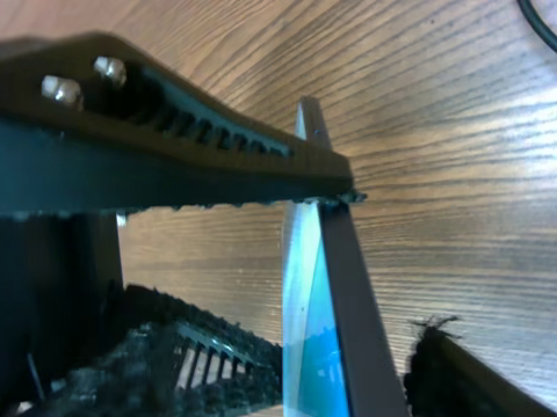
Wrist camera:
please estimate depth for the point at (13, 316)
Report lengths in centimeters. 9.0cm.
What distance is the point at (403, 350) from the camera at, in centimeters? 24.1cm.
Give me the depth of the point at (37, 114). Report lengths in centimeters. 6.3cm.
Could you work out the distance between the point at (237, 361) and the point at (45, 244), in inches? 3.0in.
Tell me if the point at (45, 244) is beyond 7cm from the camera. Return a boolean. True
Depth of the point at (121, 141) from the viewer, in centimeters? 6.9cm.
